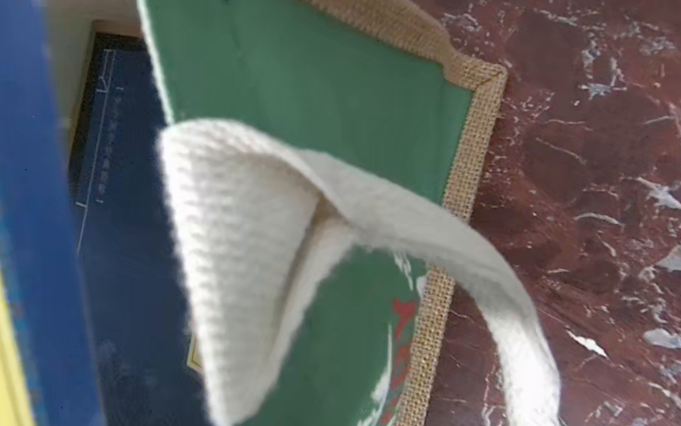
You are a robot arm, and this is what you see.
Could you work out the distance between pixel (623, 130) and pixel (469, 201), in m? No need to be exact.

0.07m.

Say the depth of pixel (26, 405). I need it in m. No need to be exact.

0.09m.

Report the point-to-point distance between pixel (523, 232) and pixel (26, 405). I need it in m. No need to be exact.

0.24m.

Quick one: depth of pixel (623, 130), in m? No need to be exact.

0.28m.

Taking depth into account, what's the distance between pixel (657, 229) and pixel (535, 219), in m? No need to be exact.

0.05m.

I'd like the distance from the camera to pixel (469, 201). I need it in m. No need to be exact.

0.30m.

